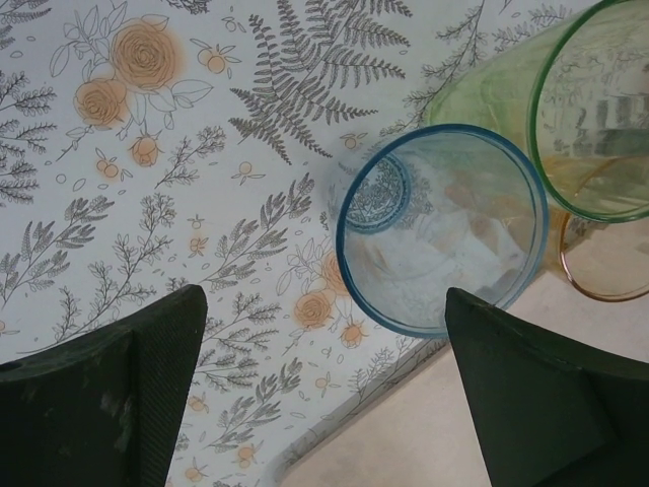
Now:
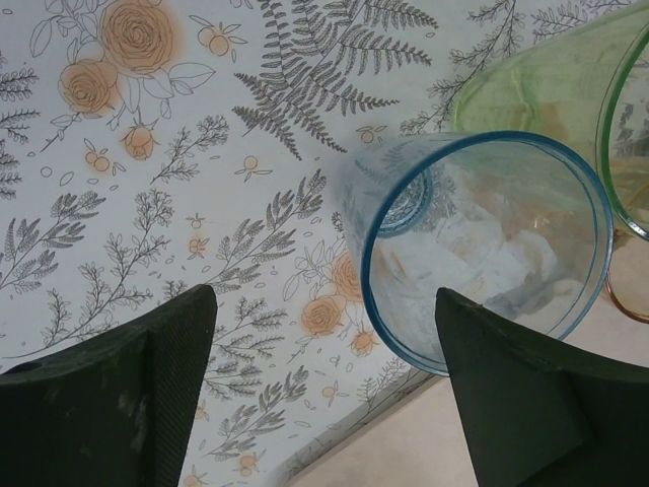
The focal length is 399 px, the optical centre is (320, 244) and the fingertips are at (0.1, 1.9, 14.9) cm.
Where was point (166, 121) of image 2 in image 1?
[169, 131]
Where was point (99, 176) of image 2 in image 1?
[109, 181]
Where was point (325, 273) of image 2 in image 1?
[315, 269]
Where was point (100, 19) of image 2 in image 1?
[112, 43]
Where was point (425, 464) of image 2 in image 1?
[415, 453]
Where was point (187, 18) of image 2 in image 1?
[188, 41]
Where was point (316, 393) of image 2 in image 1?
[310, 384]
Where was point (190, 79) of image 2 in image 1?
[190, 94]
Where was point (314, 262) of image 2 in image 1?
[305, 258]
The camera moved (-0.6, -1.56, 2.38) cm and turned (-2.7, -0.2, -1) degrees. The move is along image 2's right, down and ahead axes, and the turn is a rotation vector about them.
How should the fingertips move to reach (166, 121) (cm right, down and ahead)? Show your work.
In image 1: (169, 131)
Lens distortion: small
Corrected for the turn = (169, 131) rotated by (2.7, 0.2, 1) degrees = (171, 108)
Shift in y = 108 − 121 = -13 px
Pixels from centre = 108 − 244 = -136 px
Depth = (focal length × move down − pixels from centre × move ahead) / shift = (399 × (-1.56) − (-136) × 2.38) / (-13) = (-622.44 − (-323.68)) / (-13) = -298.76 / (-13) = 23.0 cm
Right of the camera = (x − centre x) × depth / focal length = (166 − 320) × 23.0 / 399 = -8.9 cm
Down from the camera = (y − centre y) × depth / focal length = (121 − 244) × 23.0 / 399 = -7.1 cm
Offset = (right, down, depth) − fingertips = (-8.9, -7.1, 23.0) − (0.1, 1.9, 14.9) = (-9.0, -9.0, 8.1) cm
Between the fingers? no
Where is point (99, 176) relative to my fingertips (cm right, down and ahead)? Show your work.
In image 1: (109, 181)
Lens distortion: small
Corrected for the turn = (109, 181) rotated by (2.7, 0.2, 1) degrees = (110, 158)
Shift in y = 158 − 176 = -18 px
Pixels from centre = 158 − 244 = -86 px
Depth = (focal length × move down − pixels from centre × move ahead) / shift = (399 × (-1.56) − (-86) × 2.38) / (-18) = (-622.44 − (-204.68)) / (-18) = -417.76 / (-18) = 23.2 cm
Right of the camera ≈ -13.0 cm
Down from the camera ≈ -4.0 cm
Offset = (right, down, depth) − fingertips = (-13.0, -4.0, 23.2) − (0.1, 1.9, 14.9) = (-13.1, -5.9, 8.3) cm
Between the fingers? no
